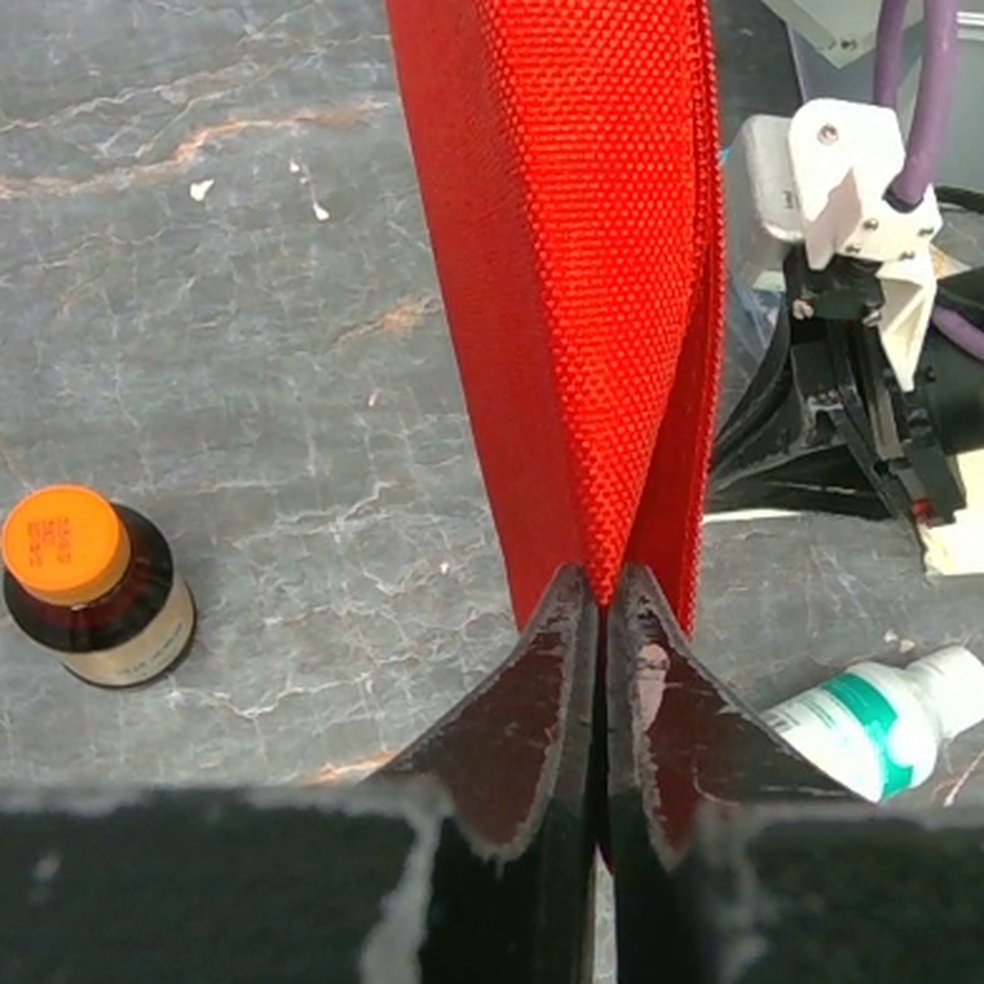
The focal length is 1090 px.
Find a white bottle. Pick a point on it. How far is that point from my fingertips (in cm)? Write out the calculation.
Where the fingertips would meet: pixel (605, 591), depth ≈ 14.9 cm
White bottle: pixel (872, 726), depth ≈ 36.2 cm
Ahead = object depth − fingertip depth = 36.2 − 14.9 = 21.3 cm
Right of the fingertips ≈ 8.6 cm
Down from the fingertips ≈ 7.2 cm
Straight-line distance = √(ahead² + right² + down²) = √(21.3² + 8.6² + 7.2²) = 24.1 cm
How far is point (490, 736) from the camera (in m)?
0.088
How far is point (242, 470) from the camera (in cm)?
39.4
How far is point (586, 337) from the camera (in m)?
0.124
